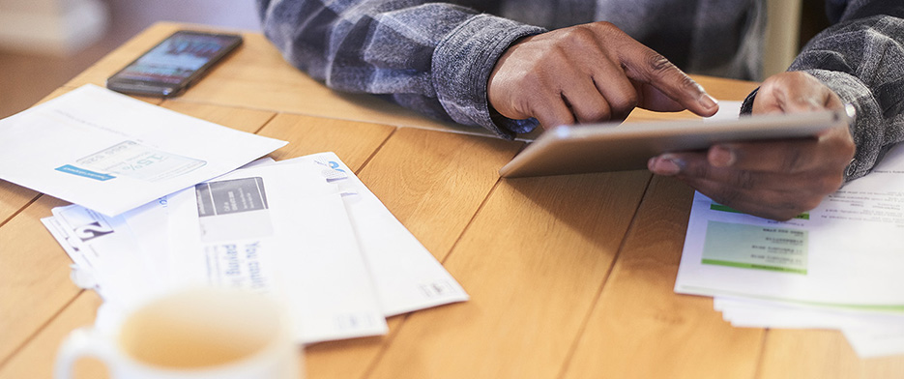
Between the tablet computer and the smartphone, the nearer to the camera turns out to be the tablet computer.
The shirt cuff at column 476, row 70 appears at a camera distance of eighty-five centimetres.
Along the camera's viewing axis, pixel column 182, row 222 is seventy-three centimetres out.
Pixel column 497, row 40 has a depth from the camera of eighty-six centimetres.
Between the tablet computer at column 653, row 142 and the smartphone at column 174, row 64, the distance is forty-eight centimetres.
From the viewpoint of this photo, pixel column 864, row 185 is seventy-nine centimetres away.
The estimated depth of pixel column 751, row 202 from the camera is seventy-five centimetres.
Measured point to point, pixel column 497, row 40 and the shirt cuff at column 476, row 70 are three centimetres apart.
